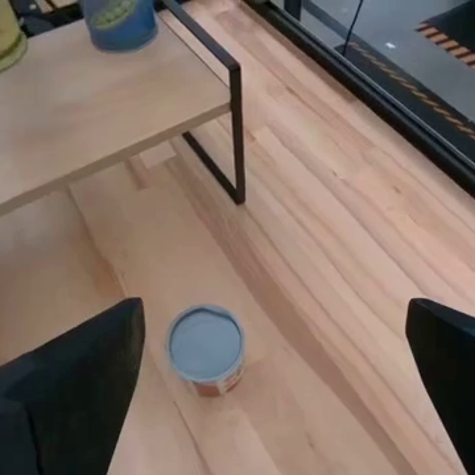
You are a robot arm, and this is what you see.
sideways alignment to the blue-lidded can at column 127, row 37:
Left by 119 mm.
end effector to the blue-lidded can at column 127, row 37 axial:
346 mm.
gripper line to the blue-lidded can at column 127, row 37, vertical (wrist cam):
Up by 93 mm.
